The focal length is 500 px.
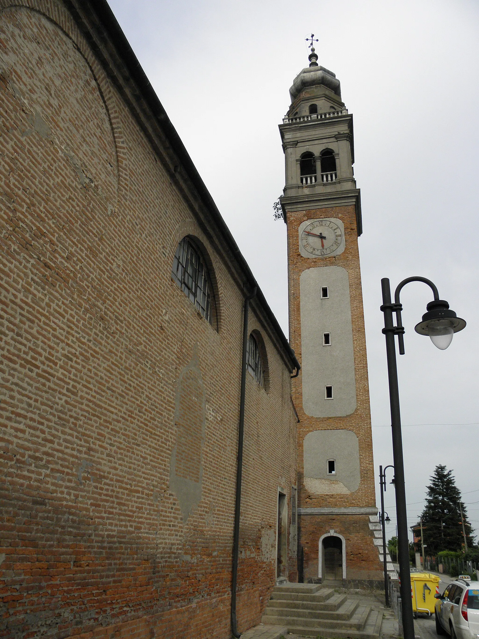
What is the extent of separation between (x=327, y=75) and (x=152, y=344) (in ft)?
87.0

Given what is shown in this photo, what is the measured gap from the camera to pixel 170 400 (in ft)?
25.3

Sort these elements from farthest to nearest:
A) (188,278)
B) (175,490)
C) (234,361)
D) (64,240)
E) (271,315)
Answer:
(271,315) → (234,361) → (188,278) → (175,490) → (64,240)

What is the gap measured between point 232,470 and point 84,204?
6.71 m

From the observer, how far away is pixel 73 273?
18.3 ft

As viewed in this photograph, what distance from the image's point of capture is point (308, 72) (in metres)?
28.9

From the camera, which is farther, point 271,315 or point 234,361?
point 271,315

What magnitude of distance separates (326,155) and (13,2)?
2234 cm

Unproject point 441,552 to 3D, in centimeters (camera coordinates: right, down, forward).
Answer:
(2031, 2342, 5056)

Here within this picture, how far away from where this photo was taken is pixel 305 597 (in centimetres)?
1238

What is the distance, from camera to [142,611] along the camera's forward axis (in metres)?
6.33

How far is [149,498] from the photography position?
6.78m

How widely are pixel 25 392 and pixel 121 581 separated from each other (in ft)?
9.08

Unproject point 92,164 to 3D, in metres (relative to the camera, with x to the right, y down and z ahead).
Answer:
(-1.80, -1.91, 6.19)

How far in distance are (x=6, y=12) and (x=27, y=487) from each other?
179 inches

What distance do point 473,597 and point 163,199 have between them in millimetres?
9210

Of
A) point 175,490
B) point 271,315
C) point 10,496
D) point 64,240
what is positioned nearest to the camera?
point 10,496

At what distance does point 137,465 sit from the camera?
654 cm

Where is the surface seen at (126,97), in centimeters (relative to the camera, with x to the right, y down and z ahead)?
(-160, -313, 710)

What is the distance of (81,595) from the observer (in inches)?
204

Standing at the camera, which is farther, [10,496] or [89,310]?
[89,310]

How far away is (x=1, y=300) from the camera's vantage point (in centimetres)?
446

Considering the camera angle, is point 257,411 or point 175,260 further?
point 257,411
